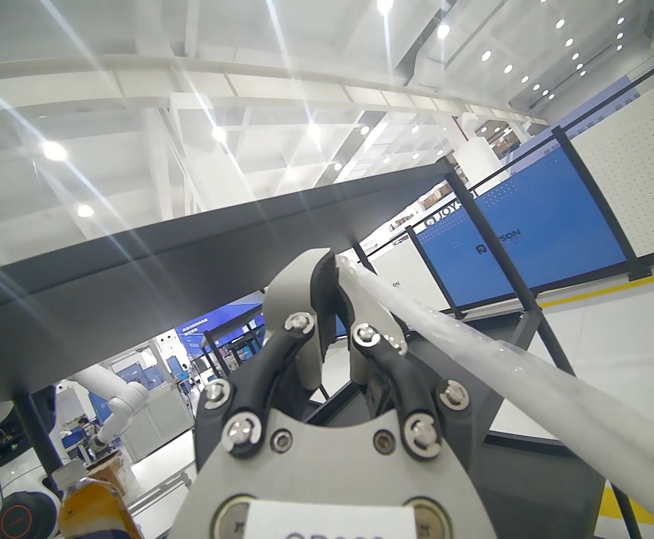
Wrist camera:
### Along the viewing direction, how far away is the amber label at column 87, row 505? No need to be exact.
About 9in.

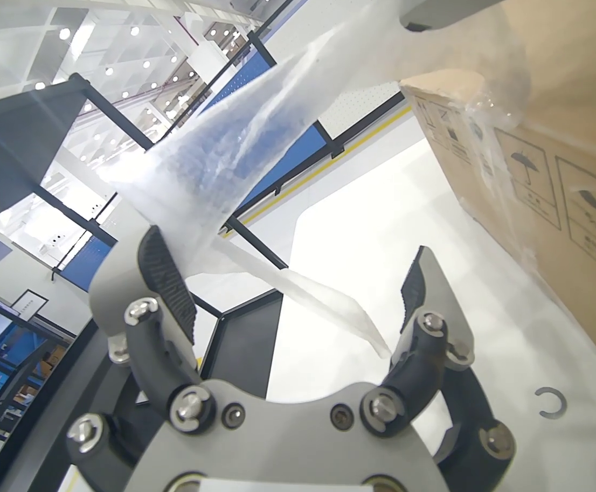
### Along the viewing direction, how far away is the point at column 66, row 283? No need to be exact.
About 132in.

